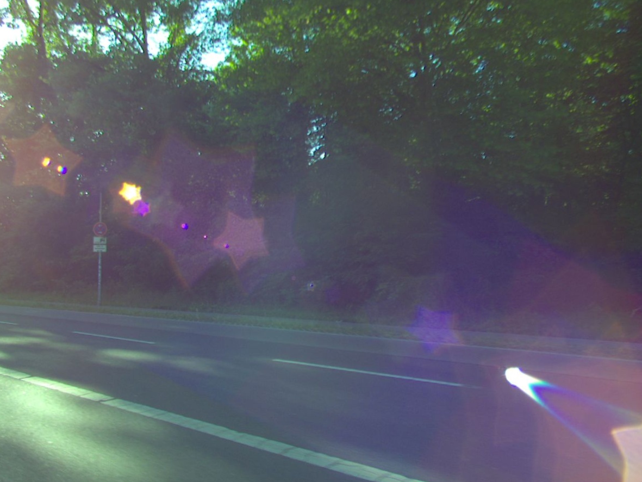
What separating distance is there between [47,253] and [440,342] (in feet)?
88.6

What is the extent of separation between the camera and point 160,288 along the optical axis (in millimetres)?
24838

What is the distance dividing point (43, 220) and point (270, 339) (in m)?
24.3

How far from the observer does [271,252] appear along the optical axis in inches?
745

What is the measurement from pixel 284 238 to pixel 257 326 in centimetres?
727

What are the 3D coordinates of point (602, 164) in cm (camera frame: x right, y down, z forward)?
(1186, -313, 2450)

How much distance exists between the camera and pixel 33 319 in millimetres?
15603

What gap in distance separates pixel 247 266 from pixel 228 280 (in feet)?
3.15

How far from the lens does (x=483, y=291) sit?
1717 cm

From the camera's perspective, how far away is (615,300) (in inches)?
738

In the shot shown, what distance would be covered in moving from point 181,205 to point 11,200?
18143mm

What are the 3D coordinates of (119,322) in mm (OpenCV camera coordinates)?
(-5440, 2145, 14152)

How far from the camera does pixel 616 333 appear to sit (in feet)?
40.5

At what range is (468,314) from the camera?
15.5 meters

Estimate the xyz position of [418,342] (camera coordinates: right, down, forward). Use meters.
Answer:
(1.78, 1.81, 10.12)

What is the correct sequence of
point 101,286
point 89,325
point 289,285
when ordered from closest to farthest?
point 89,325, point 289,285, point 101,286

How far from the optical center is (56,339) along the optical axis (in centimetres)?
1086

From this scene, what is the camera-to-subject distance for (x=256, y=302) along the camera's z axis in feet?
67.3

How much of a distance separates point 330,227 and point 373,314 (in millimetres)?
8153

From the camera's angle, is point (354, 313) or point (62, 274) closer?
point (354, 313)

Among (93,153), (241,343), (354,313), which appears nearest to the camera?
(241,343)

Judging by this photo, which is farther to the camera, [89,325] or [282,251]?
[282,251]

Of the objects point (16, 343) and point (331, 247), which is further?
point (331, 247)
